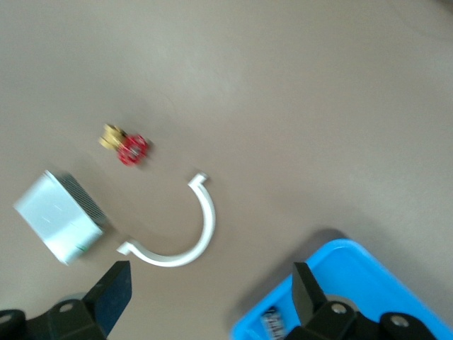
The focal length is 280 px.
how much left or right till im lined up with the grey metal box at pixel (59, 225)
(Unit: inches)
Left 10.8 in
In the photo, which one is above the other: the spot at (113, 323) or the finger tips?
The finger tips
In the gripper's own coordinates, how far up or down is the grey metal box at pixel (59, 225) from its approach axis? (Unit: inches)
Down 2.0 in
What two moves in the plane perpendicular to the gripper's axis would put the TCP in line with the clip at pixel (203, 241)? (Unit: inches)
Left 1.2 in and down 2.8 in
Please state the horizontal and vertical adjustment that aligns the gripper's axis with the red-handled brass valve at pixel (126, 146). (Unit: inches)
Left 5.7 in and up 3.1 in
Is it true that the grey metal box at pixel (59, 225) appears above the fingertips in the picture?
Yes
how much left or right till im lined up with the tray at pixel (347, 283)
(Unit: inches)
Right 7.9 in
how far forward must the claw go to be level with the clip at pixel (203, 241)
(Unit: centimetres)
26.9 cm
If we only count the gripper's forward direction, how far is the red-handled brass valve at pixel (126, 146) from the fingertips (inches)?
10.2 in
